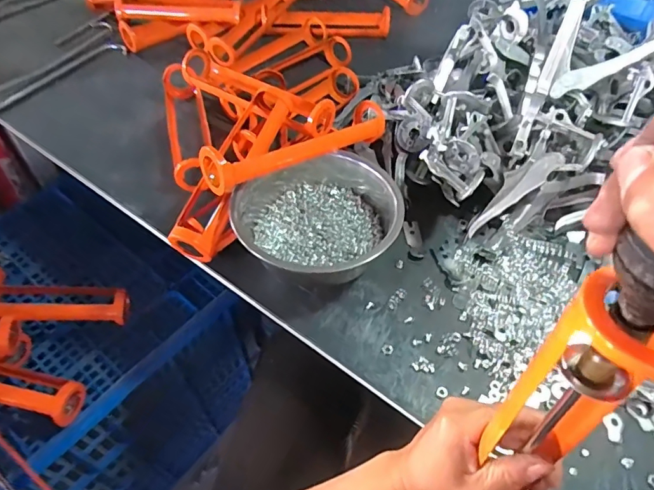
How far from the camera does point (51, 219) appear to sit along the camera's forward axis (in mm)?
853

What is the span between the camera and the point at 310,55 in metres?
0.801

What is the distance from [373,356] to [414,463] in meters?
0.145

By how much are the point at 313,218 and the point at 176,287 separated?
0.308 metres

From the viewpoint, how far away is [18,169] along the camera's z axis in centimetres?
87.5

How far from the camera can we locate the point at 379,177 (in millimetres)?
514

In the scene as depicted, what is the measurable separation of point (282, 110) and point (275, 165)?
0.109m

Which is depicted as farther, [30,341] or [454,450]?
[30,341]

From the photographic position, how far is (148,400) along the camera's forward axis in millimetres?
692

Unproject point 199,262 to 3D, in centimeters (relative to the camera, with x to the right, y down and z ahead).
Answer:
(-14.5, 2.0, 52.2)

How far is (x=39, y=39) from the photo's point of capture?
88.6 centimetres

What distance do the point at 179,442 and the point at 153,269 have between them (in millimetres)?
341

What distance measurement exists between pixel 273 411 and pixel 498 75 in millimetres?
466

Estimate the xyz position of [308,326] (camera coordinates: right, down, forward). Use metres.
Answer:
(-0.020, 0.087, 0.483)

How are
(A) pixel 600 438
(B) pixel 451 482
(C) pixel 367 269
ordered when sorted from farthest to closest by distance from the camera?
(C) pixel 367 269 > (A) pixel 600 438 > (B) pixel 451 482

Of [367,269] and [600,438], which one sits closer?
[600,438]

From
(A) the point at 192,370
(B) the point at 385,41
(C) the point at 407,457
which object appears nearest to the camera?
(C) the point at 407,457

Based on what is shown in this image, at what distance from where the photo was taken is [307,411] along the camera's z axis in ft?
1.713

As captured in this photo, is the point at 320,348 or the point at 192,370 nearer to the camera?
the point at 320,348

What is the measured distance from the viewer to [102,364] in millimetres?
669

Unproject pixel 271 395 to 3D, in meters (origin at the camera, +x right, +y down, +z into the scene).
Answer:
(-0.060, 0.163, 0.496)

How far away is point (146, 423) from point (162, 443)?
0.107m

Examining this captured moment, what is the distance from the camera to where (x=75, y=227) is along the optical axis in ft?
2.740
